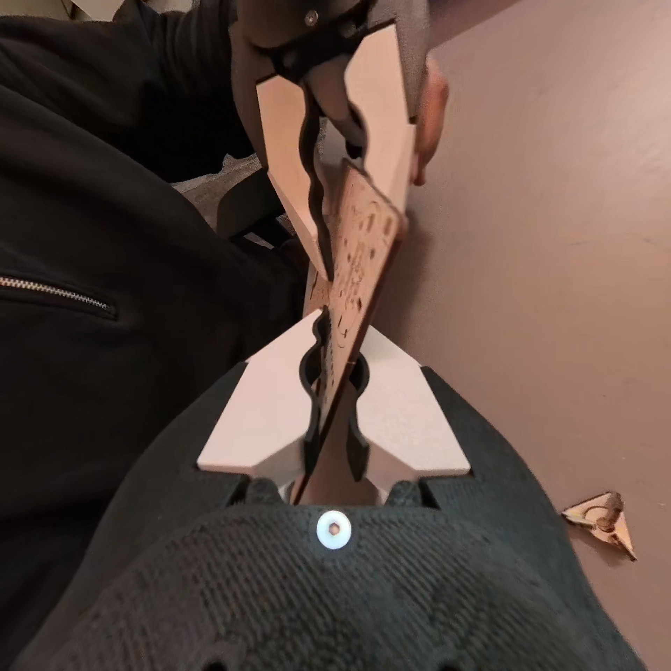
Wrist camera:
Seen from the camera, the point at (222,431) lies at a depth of 7.2 cm.
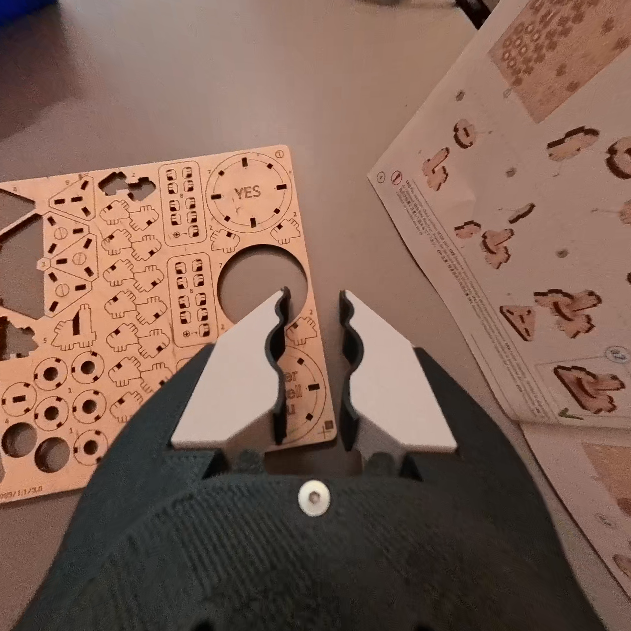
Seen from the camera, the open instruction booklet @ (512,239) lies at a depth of 12.4 cm.
